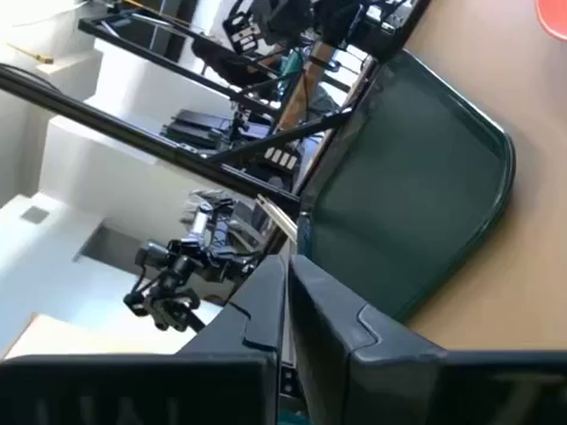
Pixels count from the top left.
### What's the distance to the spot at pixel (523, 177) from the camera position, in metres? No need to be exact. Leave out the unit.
0.30

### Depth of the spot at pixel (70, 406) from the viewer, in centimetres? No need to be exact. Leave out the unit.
3

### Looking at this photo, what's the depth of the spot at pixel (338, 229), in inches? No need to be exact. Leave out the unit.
24

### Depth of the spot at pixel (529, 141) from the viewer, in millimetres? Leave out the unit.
303

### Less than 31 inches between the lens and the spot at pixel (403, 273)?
yes

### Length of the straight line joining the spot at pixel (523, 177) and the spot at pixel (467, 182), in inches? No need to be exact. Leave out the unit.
2

